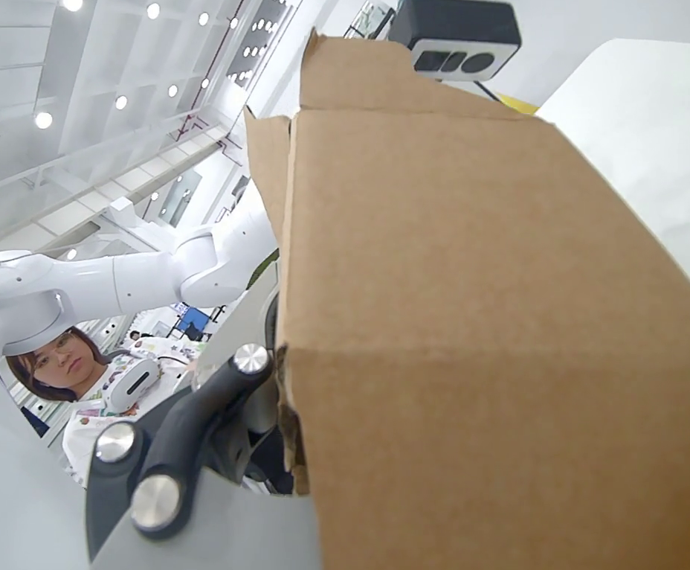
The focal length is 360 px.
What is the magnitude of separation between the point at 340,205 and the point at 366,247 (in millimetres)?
14

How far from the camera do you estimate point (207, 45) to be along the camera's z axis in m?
5.391

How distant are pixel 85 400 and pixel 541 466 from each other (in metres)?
1.079

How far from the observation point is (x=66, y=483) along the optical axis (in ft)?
1.319

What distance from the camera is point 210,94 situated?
18.660ft

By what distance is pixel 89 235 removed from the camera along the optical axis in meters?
4.797

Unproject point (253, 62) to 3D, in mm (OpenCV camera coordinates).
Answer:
(-1468, -3643, 5353)

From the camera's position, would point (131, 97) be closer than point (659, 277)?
No

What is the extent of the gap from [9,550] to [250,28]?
671.6 cm

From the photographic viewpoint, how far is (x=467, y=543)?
0.054 m

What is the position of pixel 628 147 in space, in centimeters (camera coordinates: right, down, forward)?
(26.6, -12.8, 33.0)

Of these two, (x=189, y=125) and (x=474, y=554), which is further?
(x=189, y=125)

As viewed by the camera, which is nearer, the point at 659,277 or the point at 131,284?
the point at 659,277

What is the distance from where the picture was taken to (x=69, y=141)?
4.393 m

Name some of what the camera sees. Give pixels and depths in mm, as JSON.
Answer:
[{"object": "carton", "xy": [479, 342], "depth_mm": 59}]

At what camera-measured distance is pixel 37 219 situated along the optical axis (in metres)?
4.399

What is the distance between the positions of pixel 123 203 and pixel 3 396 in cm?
559.9

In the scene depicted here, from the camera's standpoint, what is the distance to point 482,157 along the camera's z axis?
0.090 meters
